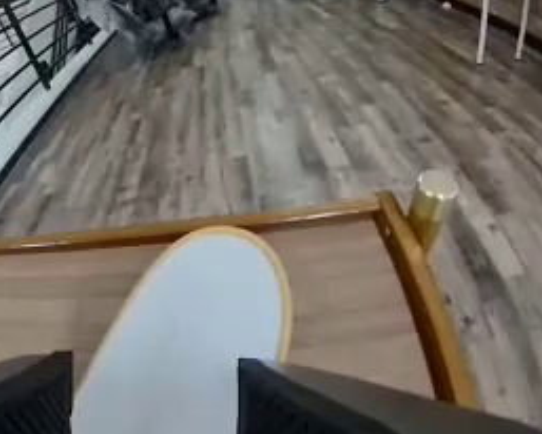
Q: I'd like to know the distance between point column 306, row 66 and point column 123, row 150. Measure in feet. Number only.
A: 4.2
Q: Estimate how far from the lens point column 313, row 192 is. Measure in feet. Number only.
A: 4.0
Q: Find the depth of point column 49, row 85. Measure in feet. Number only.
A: 7.3
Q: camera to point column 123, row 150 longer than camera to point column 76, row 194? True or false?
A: True.
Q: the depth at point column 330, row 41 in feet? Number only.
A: 7.4
